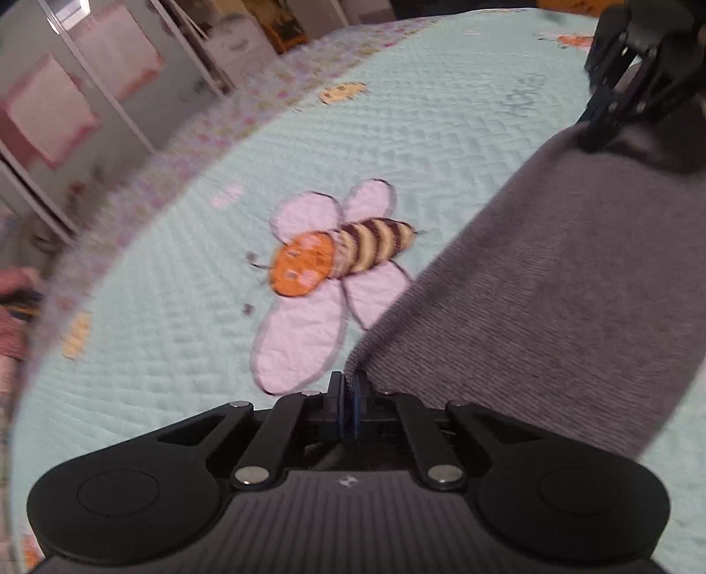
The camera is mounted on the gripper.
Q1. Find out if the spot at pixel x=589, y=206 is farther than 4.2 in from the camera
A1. Yes.

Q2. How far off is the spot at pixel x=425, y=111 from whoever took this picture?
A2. 12.7 in.

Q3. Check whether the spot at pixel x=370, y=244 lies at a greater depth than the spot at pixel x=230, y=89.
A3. No.

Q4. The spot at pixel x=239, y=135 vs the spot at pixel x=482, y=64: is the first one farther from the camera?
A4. Yes.

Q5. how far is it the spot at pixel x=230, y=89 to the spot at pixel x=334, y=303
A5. 81.3 in.

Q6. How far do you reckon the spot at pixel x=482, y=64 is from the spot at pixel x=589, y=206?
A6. 13.9 in.

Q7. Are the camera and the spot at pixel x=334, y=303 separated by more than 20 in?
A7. No.

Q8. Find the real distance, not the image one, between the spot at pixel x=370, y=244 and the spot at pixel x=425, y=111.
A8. 8.4 in.

